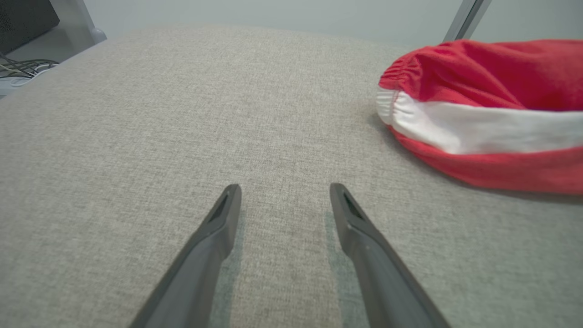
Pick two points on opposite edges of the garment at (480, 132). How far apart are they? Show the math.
Actual span ≈ 7.9 cm
Edges: (480, 42), (480, 186)
Apparent span = 186 − 42 = 144 px
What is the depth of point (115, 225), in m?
0.11
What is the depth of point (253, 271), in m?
0.10
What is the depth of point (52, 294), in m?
0.09
